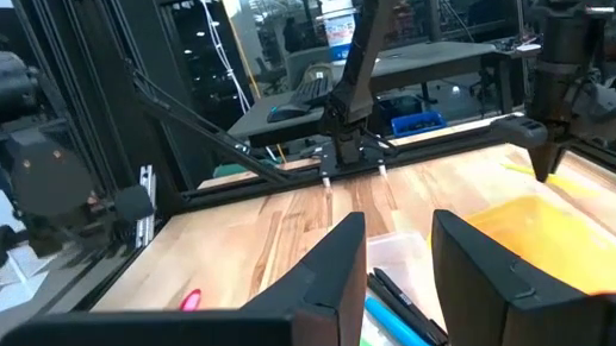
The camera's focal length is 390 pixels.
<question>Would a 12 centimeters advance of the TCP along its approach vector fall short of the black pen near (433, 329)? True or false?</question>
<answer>True</answer>
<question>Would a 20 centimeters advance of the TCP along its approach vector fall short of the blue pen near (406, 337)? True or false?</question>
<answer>False</answer>
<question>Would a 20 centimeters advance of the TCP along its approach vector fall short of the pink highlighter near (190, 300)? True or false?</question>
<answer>True</answer>
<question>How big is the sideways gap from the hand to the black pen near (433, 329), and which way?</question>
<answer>Right 5.1 centimeters</answer>
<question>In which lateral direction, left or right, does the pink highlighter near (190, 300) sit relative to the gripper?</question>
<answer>Left</answer>
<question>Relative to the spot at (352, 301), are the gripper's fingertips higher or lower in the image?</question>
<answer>Higher</answer>
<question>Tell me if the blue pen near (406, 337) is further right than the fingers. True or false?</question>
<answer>True</answer>
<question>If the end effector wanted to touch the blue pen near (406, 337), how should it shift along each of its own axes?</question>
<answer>Right 2.7 centimeters, down 19.3 centimeters, forward 14.7 centimeters</answer>
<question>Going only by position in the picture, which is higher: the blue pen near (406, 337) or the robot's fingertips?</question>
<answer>The robot's fingertips</answer>
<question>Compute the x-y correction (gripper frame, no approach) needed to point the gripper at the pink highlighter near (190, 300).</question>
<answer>Left 21.1 centimeters, down 25.5 centimeters</answer>
